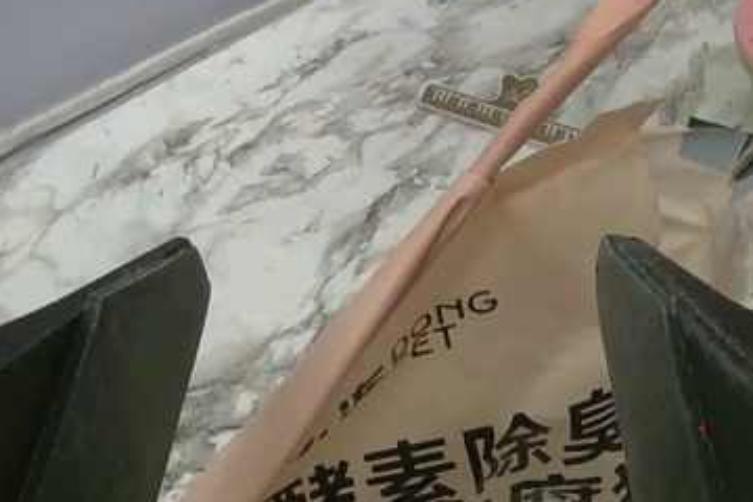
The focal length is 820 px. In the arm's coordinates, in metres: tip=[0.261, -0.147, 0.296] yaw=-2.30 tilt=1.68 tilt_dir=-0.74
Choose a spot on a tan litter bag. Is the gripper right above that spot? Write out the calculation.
Tan litter bag: at (423, 488)
Going straight down, the gripper lands at: (464, 473)
Gap right in the image ≈ -0.010 m
Gap up in the image ≈ -0.002 m
Image right, in the arm's axes = (cos(yaw), sin(yaw)) = (cos(-2.30), sin(-2.30)) = (-0.666, -0.746)
Image up, in the arm's axes = (-sin(yaw), cos(yaw)) = (0.746, -0.666)
Move = gap right × image right + gap up × image up = -0.010 × (-0.666, -0.746) + (-0.002) × (0.746, -0.666) = (0.005, 0.009) m
New position = tip + move = (0.261, -0.147) + (0.005, 0.009) = (0.266, -0.138) m
Length of the move = √(0.005² + 0.009²) = 0.010 m
Lined up (within 0.02 m)? 0.010 < 0.02, so yes
